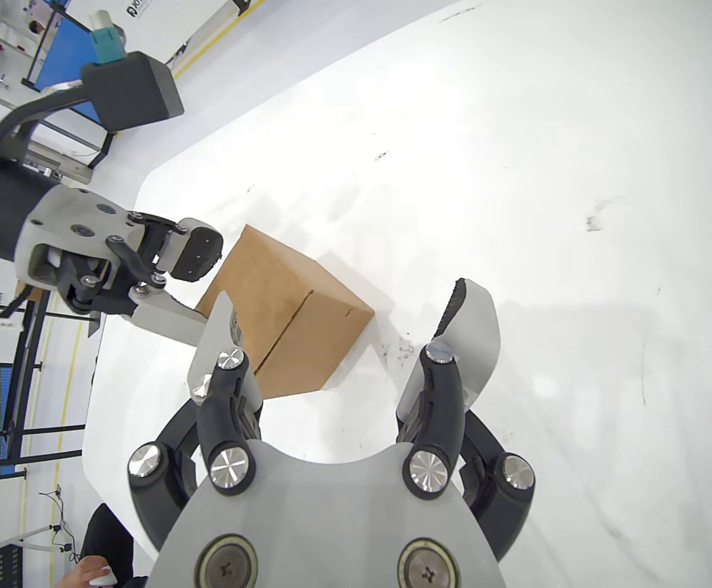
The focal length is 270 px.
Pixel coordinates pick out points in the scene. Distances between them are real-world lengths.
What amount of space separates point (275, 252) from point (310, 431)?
147 millimetres

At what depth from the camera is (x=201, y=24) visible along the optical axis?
2.23 metres

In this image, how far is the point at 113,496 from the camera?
0.37 metres

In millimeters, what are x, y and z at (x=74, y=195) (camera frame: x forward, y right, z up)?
(165, -167, 61)

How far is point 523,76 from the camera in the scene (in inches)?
6.81

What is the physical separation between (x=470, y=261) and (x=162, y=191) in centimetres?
55.5

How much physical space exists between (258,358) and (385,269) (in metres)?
0.11

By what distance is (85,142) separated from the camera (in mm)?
2850

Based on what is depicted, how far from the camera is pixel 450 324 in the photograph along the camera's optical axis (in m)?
0.09

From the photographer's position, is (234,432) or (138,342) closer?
(234,432)

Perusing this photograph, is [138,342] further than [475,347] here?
Yes

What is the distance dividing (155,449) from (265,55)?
7.775 feet

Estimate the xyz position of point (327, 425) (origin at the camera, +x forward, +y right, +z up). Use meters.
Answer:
(0.207, -0.007, -0.106)

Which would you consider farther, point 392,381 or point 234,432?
point 392,381

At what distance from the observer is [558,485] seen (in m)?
0.12

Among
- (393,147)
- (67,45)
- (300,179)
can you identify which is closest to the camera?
(393,147)

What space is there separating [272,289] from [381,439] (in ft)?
0.41

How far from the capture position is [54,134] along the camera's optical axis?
2643 mm

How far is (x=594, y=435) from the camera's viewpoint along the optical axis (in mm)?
120

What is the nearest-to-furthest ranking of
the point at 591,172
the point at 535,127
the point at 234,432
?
the point at 234,432, the point at 591,172, the point at 535,127

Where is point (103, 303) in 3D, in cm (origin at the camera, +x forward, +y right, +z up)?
(14.3, -12.6, -0.7)

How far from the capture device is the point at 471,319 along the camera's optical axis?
0.09m

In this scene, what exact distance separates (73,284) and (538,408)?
25.5 cm
